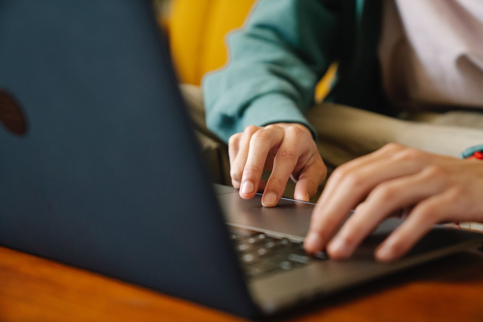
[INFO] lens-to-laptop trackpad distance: 69.9 cm
